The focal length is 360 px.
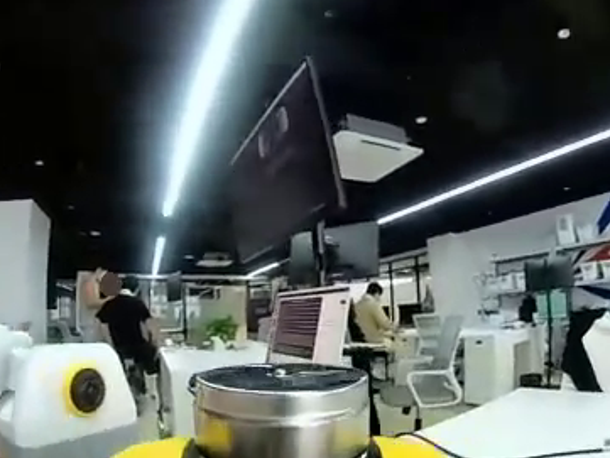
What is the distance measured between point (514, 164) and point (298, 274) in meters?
2.924

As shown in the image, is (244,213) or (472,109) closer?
(244,213)

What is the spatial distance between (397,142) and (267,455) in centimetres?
332.4

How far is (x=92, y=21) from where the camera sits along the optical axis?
1766 millimetres

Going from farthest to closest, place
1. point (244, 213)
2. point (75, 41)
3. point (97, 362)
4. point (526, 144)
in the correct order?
1. point (526, 144)
2. point (75, 41)
3. point (244, 213)
4. point (97, 362)

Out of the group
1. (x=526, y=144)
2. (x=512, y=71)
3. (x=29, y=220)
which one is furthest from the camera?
(x=29, y=220)

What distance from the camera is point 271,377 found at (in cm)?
9.8

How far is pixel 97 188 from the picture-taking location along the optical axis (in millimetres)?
4125

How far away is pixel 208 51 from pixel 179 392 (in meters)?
2.068

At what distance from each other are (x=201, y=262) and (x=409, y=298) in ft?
12.031

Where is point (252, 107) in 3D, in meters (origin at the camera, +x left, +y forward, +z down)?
(0.443, 2.992, -1.084)

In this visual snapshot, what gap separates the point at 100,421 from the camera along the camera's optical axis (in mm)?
129

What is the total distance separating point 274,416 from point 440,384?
235.4cm

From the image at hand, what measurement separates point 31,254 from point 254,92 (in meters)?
4.022

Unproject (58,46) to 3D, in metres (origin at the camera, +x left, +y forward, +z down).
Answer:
(1.721, 1.873, -1.419)

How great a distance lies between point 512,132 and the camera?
3.288m

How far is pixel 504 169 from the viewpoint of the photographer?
360.1cm

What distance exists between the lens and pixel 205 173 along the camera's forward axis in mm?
4055

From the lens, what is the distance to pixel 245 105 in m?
2.971

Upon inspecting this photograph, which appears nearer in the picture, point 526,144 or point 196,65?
point 196,65

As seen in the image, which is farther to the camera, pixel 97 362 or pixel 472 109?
pixel 472 109

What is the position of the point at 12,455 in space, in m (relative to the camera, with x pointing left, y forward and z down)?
(0.132, 0.093, 0.097)

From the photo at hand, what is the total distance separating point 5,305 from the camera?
3482mm
